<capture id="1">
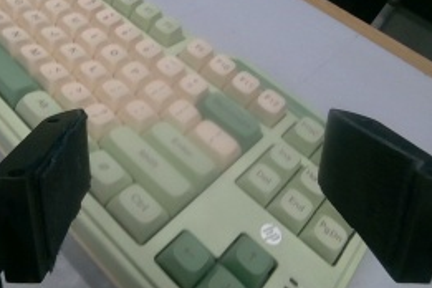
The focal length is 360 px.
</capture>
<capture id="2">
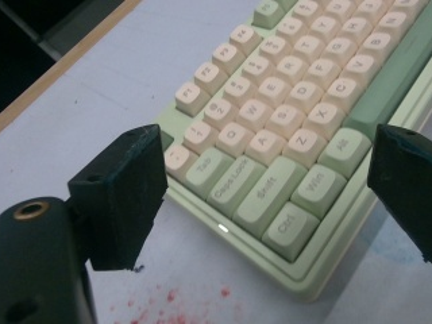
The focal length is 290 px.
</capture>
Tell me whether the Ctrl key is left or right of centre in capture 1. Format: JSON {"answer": "left"}
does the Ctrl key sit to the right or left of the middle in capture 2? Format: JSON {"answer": "right"}
